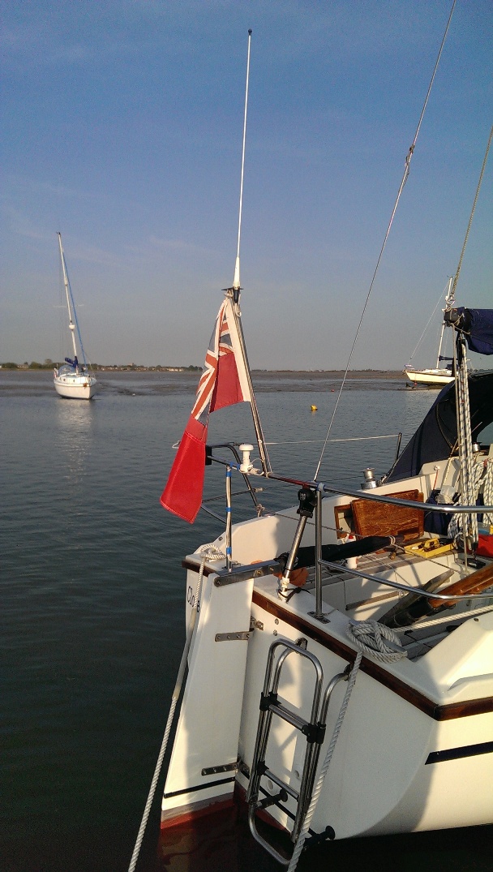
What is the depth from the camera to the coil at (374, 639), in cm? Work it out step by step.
Opposite edges: (348, 628), (407, 655)
Actual span across the line of sight: about 23.9 cm
Span in pixels = sqrt((407 - 348)^2 + (655 - 628)^2) = 65 px
Focal length: about 650 px
Distance from the camera = focal length * actual span / span in pixels = 650 * 23.9 / 65 = 239.0 cm
